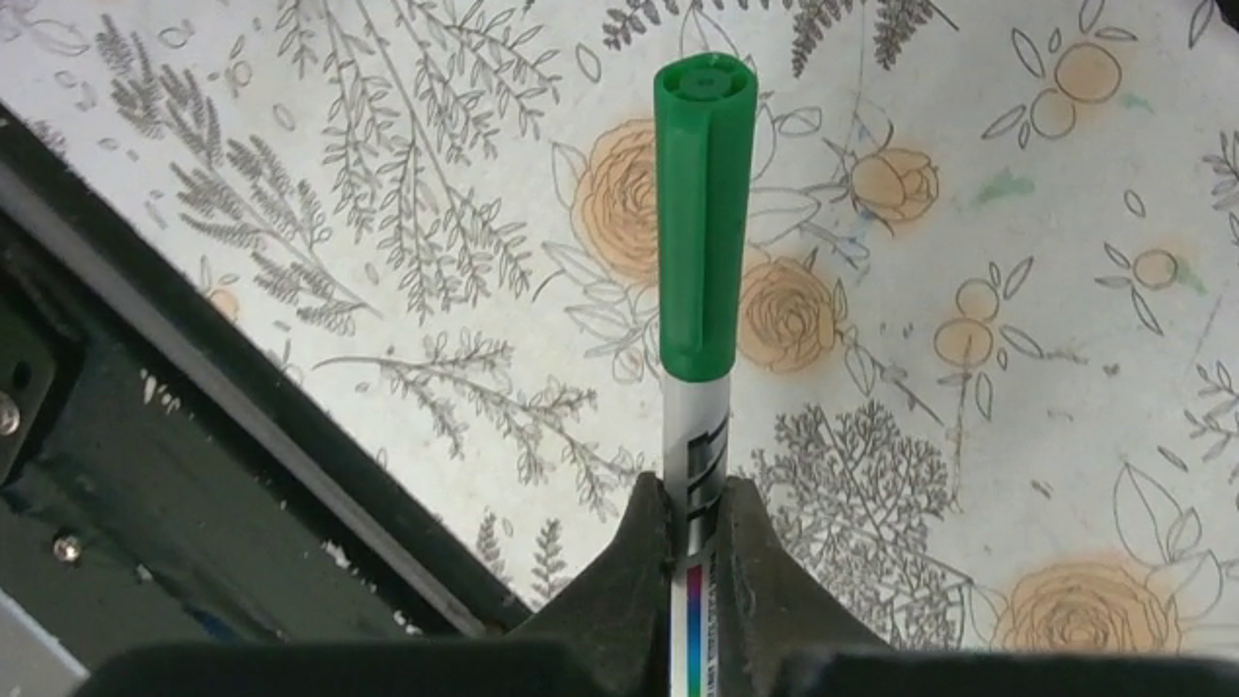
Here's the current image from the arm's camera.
gripper opening for the green marker cap:
11mm
real length of the green marker cap:
42mm
the green marker cap distance from lens:
97mm
